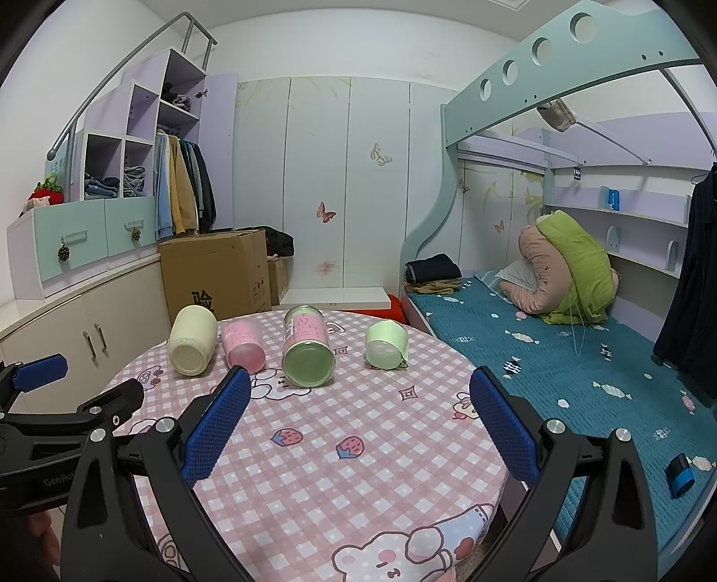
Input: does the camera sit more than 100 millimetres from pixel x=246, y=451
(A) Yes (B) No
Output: (A)
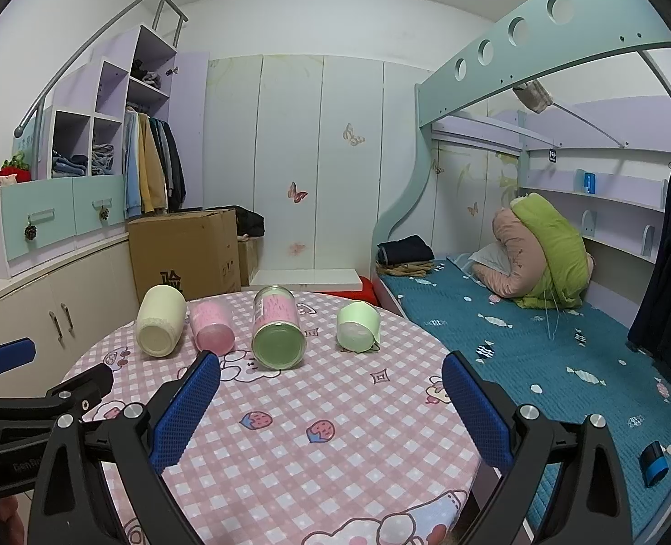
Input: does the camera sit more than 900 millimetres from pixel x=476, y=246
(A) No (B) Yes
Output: (B)
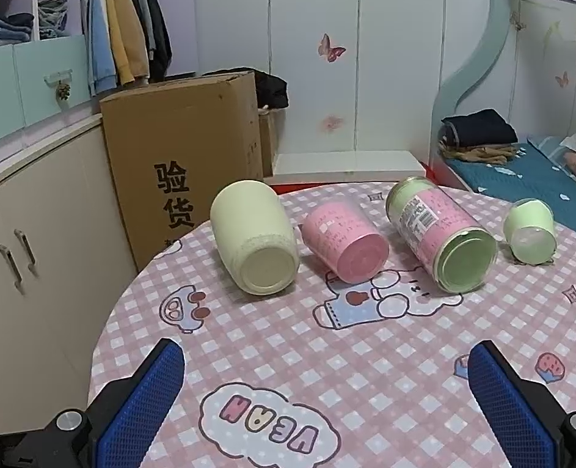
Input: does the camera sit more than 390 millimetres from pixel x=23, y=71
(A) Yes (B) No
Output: (A)
